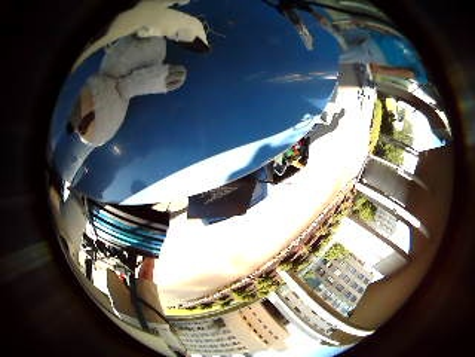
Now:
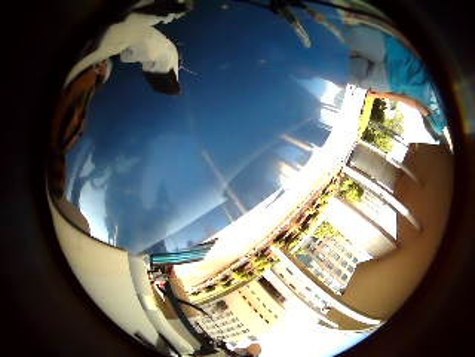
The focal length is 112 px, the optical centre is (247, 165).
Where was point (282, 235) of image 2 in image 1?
[290, 257]
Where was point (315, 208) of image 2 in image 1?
[327, 229]
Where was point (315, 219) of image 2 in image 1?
[326, 240]
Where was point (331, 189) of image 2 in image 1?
[344, 207]
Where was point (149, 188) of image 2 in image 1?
out of view
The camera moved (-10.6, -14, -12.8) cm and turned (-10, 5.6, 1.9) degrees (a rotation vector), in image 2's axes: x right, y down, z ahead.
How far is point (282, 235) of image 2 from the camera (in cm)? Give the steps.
In image 1: (290, 257)
Lens distortion: too large to triangulate
Estimated depth: about 469.8 cm
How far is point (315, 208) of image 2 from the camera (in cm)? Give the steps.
In image 1: (327, 229)
Lens distortion: too large to triangulate
Estimated depth: about 540.1 cm
